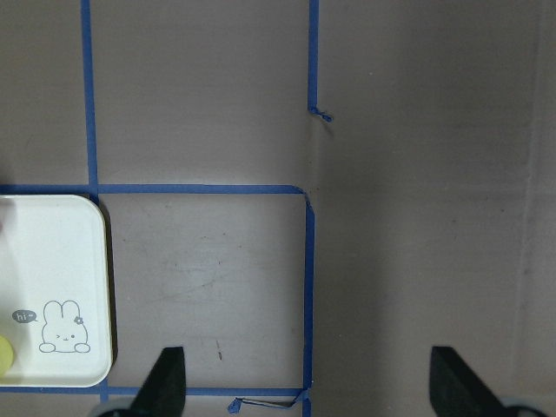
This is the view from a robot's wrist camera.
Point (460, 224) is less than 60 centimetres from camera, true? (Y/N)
Y
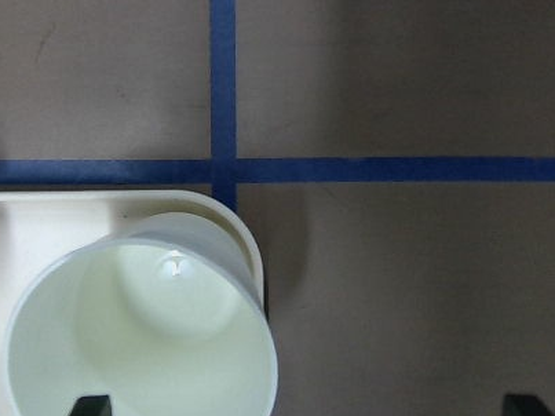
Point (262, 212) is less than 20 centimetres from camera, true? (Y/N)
N
